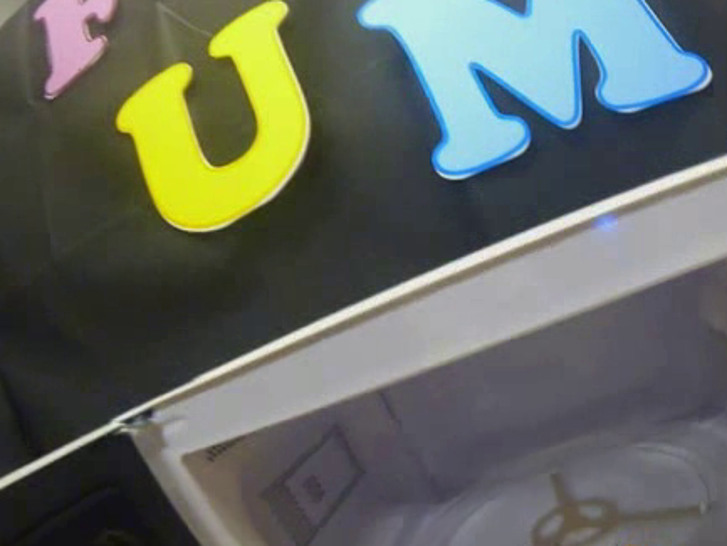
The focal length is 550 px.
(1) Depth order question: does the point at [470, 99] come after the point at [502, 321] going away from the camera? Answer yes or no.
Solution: Yes.
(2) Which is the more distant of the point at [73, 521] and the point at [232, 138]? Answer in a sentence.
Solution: Out of the point at [73, 521] and the point at [232, 138], the one further from the camera is the point at [232, 138].
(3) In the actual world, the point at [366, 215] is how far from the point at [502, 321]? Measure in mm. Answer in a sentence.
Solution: The distance from the point at [366, 215] to the point at [502, 321] is 468 millimeters.
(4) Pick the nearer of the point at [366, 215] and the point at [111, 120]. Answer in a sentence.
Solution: Looking at the point at [366, 215] and the point at [111, 120], what sits nearer the lens is the point at [366, 215].
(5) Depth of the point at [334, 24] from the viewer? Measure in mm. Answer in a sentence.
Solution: The point at [334, 24] has a depth from the camera of 646 millimeters.
